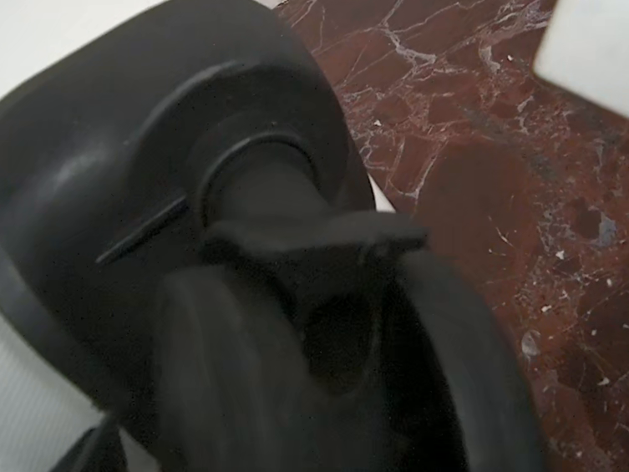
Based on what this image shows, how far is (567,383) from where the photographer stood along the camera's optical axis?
0.26 m

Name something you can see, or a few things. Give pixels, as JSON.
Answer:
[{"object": "corner wheel", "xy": [325, 393]}]

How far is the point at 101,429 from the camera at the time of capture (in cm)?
9.6

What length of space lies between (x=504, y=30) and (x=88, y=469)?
0.41 m

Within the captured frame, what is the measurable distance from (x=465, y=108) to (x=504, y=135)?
0.04 metres

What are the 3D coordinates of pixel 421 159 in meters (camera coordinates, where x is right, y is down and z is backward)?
(0.069, -0.048, -0.365)

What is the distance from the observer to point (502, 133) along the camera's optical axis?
352mm

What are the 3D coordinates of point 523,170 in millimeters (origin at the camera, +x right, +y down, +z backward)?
(121, -38, -330)

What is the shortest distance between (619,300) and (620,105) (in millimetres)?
191

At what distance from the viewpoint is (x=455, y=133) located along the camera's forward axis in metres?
0.37

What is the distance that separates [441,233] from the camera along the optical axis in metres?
0.33

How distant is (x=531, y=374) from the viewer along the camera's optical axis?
0.868 feet

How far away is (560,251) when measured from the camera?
0.960 ft

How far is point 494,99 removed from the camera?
372 mm

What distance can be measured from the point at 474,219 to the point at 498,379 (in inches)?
10.37
